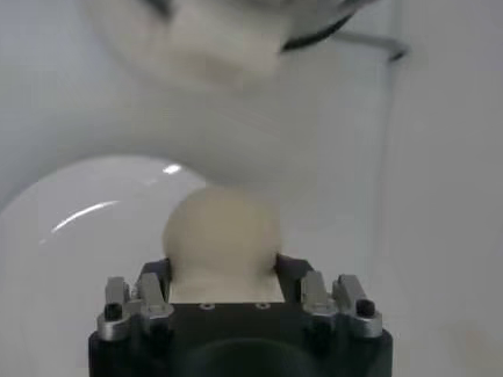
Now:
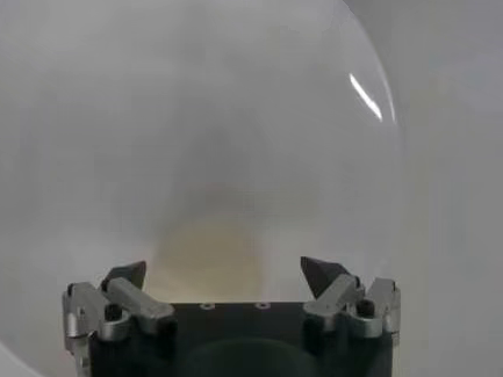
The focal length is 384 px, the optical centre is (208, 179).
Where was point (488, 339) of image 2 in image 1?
out of view
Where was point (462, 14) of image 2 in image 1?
[315, 188]
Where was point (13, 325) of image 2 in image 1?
out of view
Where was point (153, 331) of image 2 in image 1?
on the gripper
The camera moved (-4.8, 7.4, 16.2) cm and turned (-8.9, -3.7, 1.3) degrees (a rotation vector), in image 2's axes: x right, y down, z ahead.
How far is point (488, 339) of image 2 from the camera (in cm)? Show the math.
Same point in image 1: out of view, so can't triangulate
Depth ~ 36.2 cm
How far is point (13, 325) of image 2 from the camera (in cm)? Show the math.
Same point in image 1: out of view, so can't triangulate
Depth ~ 23.9 cm
